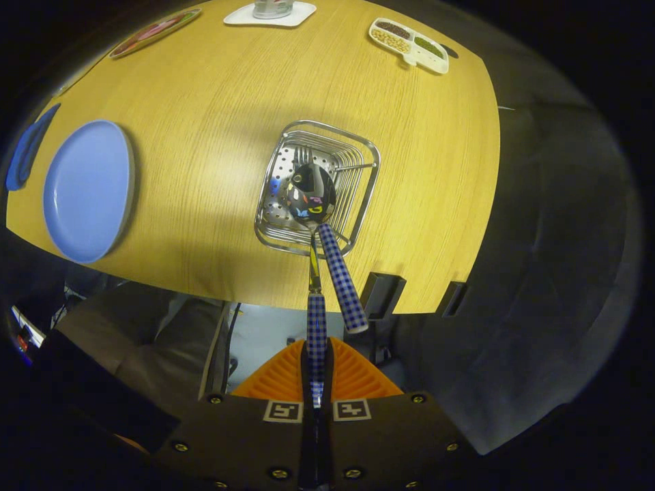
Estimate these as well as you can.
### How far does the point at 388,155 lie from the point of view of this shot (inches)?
10.2

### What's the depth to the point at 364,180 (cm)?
26.0

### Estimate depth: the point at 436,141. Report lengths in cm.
26.6

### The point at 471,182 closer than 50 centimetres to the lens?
yes

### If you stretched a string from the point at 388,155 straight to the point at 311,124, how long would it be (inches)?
6.1

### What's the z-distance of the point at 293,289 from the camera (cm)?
28.9

